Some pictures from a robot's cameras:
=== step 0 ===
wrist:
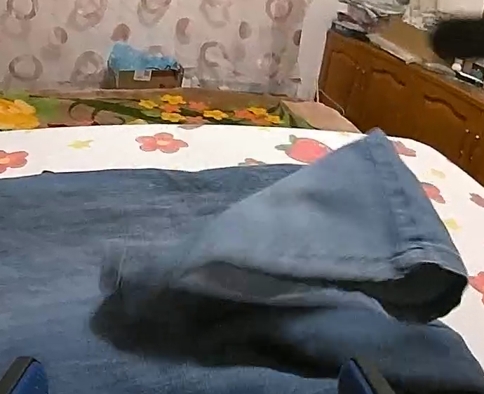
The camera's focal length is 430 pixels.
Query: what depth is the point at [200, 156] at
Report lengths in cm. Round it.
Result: About 43 centimeters.
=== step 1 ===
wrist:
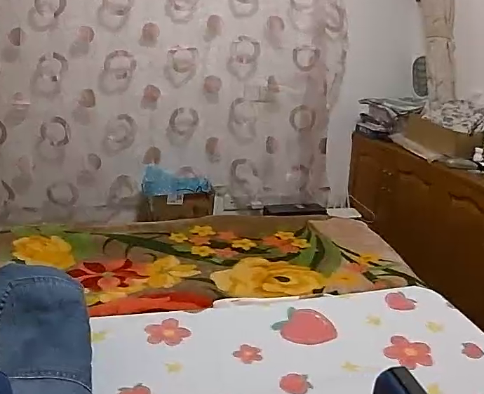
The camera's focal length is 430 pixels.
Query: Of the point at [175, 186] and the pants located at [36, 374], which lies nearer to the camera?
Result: The pants located at [36, 374].
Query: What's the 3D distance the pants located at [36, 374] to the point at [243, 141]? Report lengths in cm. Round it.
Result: About 191 centimeters.
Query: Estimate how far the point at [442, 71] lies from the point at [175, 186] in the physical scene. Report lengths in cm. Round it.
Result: About 149 centimeters.
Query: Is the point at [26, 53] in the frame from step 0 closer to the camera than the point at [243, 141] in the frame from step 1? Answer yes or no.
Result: Yes.
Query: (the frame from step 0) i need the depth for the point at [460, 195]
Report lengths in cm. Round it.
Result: About 48 centimeters.
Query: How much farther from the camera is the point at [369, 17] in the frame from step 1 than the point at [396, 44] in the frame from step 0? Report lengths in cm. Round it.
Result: 33 centimeters.
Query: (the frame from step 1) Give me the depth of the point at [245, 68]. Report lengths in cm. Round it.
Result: About 208 centimeters.
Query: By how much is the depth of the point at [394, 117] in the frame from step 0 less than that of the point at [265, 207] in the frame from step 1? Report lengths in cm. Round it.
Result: 36 centimeters.
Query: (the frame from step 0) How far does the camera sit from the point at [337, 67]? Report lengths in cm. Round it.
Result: About 220 centimeters.
